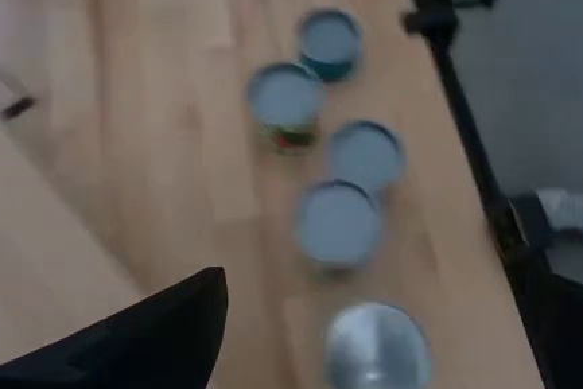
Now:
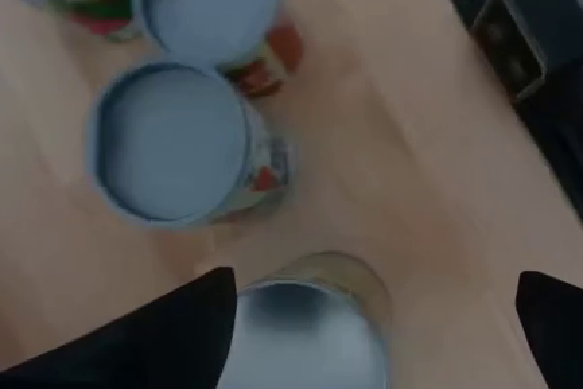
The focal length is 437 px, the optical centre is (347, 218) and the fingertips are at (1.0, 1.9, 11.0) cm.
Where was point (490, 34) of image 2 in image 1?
[501, 222]
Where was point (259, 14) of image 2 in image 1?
[389, 171]
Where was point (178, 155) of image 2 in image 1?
[335, 230]
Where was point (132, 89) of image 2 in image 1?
[323, 190]
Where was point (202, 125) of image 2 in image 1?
[353, 219]
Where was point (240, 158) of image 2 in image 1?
[369, 242]
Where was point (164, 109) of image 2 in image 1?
[336, 205]
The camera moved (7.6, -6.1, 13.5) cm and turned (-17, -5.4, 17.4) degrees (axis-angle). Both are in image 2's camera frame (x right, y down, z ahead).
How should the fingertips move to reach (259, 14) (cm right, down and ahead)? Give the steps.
In image 1: (389, 171)
Lens distortion: small
With the camera's turn undone = (389, 171) rotated by (17, 5.4, -17.4) degrees = (398, 13)
Disparity in x = 398 - 259 = 139 px
Pixels from centre = 398 - 347 = 51 px
Depth = (focal length × move right - pixels from centre × move ahead) / disparity = (437 × 7.6 - 51 × 13.5) / 139 = (3321.2 - 688.5) / 139 = 2632.7 / 139 = 18.9 cm
Right of the camera = (x - centre x) × depth / focal length = (259 - 347) × 18.9 / 437 = -3.8 cm
Down from the camera = (y - centre y) × depth / focal length = (14 - 218) × 18.9 / 437 = -8.8 cm
Offset = (right, down, depth) - fingertips = (-3.8, -8.8, 18.9) - (1.0, 1.9, 11.0) = (-4.8, -10.7, 7.9) cm
Between the fingers? no
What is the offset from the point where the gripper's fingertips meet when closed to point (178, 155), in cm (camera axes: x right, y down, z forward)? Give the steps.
In image 1: (335, 230)
Lens distortion: small
With the camera's turn undone = (335, 230) rotated by (17, 5.4, -17.4) degrees = (360, 96)
Disparity in x = 360 - 178 = 182 px
Pixels from centre = 360 - 347 = 13 px
Depth = (focal length × move right - pixels from centre × move ahead) / disparity = (437 × 7.6 - 13 × 13.5) / 182 = (3321.2 - 175.5) / 182 = 3145.7 / 182 = 17.3 cm
Right of the camera = (x - centre x) × depth / focal length = (178 - 347) × 17.3 / 437 = -6.7 cm
Down from the camera = (y - centre y) × depth / focal length = (155 - 218) × 17.3 / 437 = -2.5 cm
Offset = (right, down, depth) - fingertips = (-6.7, -2.5, 17.3) - (1.0, 1.9, 11.0) = (-7.7, -4.4, 6.3) cm
Between the fingers? no
